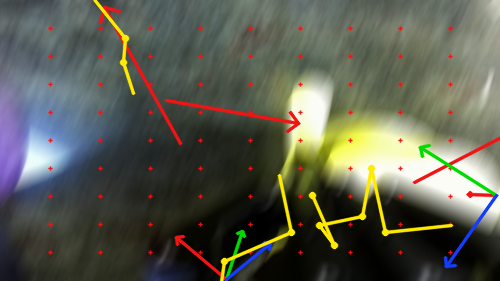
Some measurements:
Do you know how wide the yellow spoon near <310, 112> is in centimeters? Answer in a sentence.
The width across the yellow spoon near <310, 112> works out to 2.2 cm.

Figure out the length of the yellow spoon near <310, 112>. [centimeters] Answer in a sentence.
The physical length of the yellow spoon near <310, 112> comes to roughly 4.1 cm.

